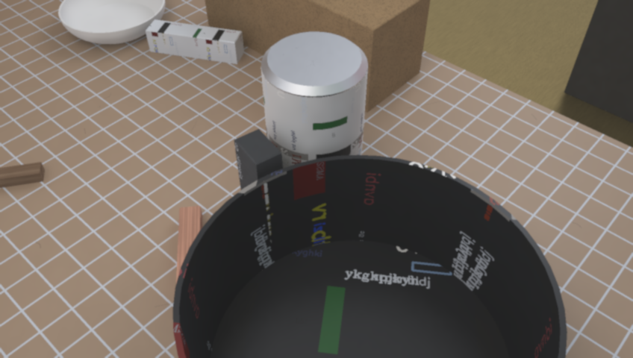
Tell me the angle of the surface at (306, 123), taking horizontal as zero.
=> 90°
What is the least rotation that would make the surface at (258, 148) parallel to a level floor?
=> 0°
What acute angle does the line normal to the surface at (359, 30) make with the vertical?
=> 90°
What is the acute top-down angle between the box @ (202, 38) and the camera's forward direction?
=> 76°
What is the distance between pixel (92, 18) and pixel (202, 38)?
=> 5.9 in
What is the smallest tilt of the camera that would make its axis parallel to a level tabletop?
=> 46°
